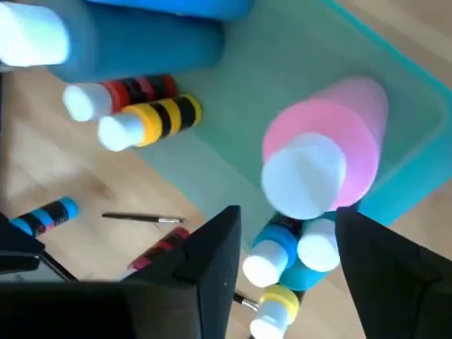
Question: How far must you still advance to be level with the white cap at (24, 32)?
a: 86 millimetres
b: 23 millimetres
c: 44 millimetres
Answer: c

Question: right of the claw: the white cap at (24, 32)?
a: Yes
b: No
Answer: b

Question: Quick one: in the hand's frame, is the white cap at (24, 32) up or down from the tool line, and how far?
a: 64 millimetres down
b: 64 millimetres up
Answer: b

